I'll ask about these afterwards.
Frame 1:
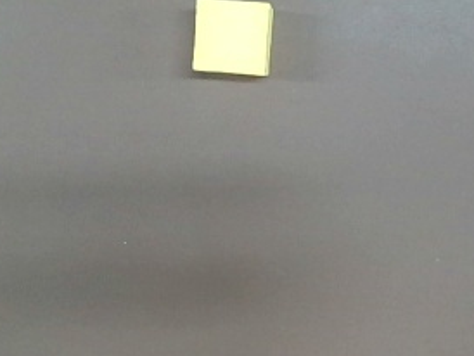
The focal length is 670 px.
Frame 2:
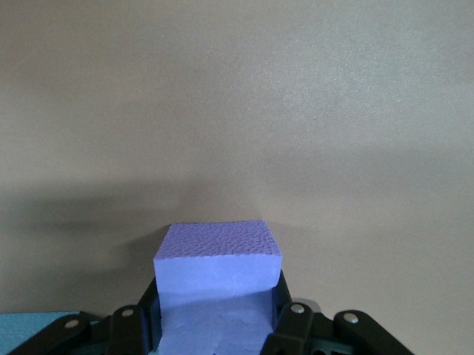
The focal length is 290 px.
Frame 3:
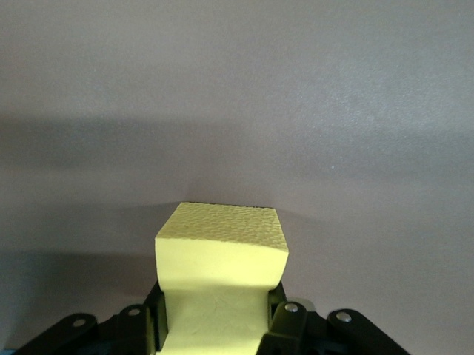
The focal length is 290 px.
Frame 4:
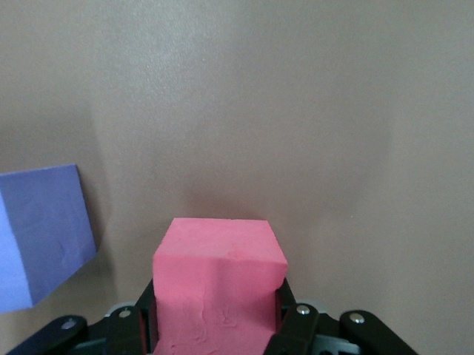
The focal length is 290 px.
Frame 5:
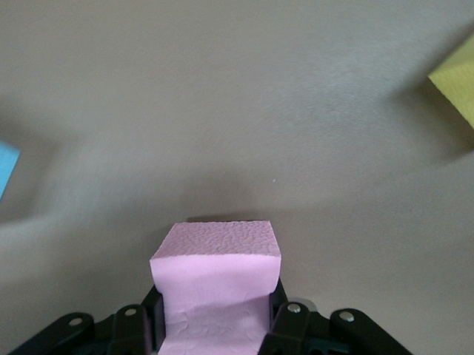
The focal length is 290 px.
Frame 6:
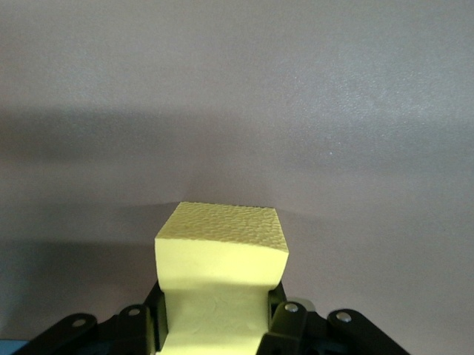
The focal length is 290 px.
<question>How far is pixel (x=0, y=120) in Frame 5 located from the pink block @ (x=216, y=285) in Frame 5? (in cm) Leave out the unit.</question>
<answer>18.2</answer>
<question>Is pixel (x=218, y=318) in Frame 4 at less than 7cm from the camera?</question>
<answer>No.</answer>
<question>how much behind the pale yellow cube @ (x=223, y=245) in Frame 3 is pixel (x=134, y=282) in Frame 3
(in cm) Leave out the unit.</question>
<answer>6.5</answer>
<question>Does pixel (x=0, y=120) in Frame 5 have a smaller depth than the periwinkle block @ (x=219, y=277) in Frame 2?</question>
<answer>No.</answer>
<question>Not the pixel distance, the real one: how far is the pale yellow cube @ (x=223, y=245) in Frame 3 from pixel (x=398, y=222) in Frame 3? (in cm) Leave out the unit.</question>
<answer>12.8</answer>
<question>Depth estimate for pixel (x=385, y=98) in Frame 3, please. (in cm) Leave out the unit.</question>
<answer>17.4</answer>
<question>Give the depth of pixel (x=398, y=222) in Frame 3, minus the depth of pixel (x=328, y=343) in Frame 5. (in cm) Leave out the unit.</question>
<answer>8.6</answer>
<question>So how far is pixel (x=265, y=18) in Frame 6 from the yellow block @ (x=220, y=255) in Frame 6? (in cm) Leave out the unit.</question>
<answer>13.2</answer>
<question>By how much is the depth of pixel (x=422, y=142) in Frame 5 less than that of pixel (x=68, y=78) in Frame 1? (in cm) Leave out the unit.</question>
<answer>46.5</answer>
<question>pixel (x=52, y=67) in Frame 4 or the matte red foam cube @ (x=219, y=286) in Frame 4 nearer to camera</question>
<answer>matte red foam cube @ (x=219, y=286) in Frame 4</answer>
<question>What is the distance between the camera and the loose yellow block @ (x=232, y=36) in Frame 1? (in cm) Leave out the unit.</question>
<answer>56.8</answer>
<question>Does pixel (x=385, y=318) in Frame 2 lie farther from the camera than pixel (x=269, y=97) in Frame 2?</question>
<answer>Yes.</answer>
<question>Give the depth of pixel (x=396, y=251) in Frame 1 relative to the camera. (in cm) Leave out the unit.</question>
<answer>64.0</answer>
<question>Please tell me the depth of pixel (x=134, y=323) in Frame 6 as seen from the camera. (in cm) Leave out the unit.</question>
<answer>10.5</answer>
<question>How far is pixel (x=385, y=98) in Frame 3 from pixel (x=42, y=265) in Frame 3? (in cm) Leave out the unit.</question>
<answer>25.0</answer>
